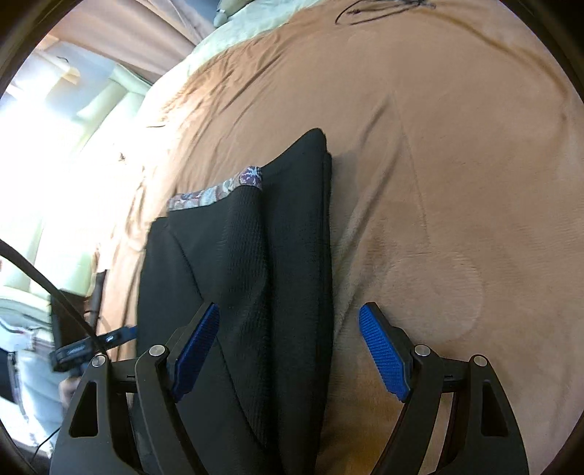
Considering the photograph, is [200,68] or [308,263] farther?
[200,68]

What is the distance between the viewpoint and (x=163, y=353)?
0.07 meters

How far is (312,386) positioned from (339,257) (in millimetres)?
74

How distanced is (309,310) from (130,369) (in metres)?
0.09

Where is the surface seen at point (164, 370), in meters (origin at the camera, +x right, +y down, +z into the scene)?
(-0.043, 0.043, 0.062)

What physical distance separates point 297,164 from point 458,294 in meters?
0.14

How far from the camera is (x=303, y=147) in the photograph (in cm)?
16.8

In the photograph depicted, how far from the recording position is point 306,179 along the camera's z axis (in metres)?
0.15

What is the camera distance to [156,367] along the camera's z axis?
60 mm

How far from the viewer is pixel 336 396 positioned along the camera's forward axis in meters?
0.10

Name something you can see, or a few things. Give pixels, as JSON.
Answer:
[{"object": "blanket", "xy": [438, 145]}]

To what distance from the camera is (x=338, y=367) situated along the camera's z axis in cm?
11.0

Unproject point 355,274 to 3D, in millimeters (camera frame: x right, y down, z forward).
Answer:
(36, 16, 124)

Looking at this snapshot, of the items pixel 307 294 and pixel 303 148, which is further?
pixel 303 148

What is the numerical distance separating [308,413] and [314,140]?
184 millimetres

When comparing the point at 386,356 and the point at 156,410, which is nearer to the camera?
the point at 156,410

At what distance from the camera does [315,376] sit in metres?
0.10

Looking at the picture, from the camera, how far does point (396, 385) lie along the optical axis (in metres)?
0.06
